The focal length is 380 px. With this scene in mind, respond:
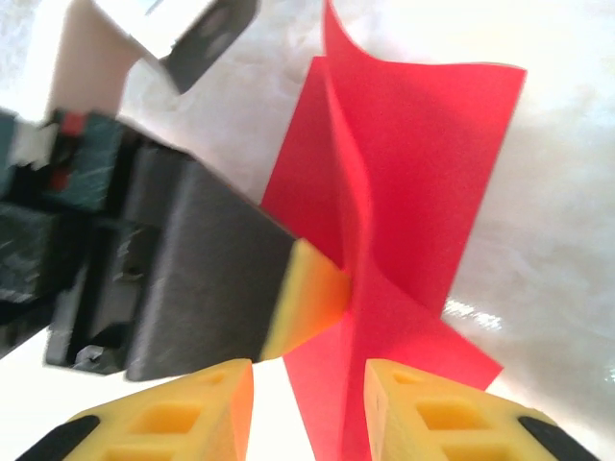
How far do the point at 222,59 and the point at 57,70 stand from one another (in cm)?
13.0

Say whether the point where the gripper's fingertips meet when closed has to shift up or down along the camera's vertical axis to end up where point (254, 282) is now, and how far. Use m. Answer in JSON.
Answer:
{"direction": "up", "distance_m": 0.023}

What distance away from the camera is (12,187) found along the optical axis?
79 millimetres

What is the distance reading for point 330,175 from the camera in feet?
0.54

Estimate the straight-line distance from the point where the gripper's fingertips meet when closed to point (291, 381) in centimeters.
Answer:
7.1

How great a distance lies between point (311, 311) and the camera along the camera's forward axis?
112 mm

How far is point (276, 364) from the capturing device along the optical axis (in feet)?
0.54

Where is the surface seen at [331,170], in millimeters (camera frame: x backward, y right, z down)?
(-165, 10, -28)

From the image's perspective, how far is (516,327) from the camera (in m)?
0.12

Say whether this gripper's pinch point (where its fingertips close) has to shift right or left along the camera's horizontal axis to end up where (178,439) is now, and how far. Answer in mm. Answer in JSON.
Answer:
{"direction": "left", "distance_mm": 21}

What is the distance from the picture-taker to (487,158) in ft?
0.45

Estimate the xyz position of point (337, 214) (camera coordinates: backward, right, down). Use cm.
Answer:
(-16.1, 1.3, -0.8)

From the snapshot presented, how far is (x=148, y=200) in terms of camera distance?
0.09 metres

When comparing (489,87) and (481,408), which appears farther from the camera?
(489,87)

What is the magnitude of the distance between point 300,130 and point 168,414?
0.445ft

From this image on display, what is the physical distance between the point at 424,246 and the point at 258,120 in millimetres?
104

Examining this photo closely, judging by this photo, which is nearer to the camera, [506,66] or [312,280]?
[312,280]

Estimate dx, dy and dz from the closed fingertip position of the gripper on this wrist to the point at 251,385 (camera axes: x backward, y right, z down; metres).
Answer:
(0.003, -0.014, 0.001)

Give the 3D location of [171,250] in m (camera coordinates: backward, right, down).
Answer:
(-0.091, -0.033, 0.004)

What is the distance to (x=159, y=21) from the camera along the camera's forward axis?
9.1cm

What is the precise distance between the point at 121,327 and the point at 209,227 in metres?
0.03

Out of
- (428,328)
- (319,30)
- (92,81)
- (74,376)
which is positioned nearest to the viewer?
(92,81)

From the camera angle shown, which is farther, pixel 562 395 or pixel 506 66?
pixel 506 66

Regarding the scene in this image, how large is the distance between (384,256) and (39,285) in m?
0.11

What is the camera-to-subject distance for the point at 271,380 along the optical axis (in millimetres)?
164

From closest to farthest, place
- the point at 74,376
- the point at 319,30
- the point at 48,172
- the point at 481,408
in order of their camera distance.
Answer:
the point at 481,408 < the point at 48,172 < the point at 319,30 < the point at 74,376
